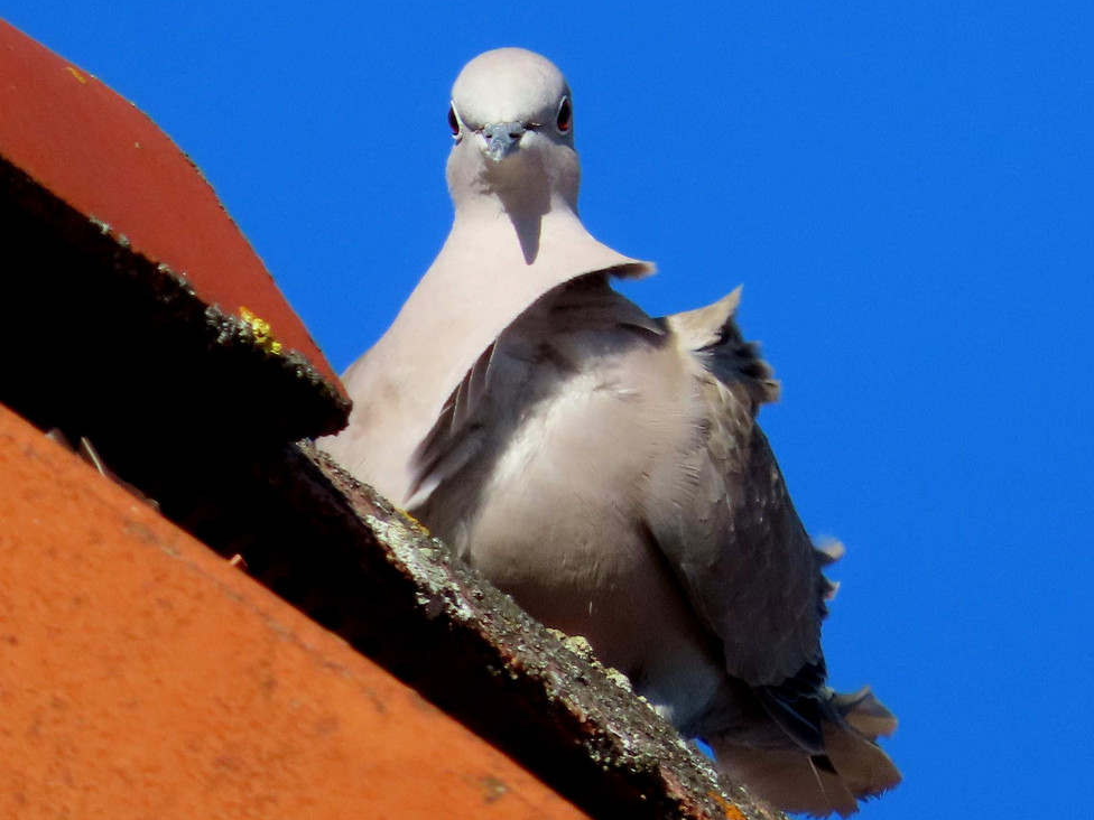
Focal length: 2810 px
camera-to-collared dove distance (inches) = 32
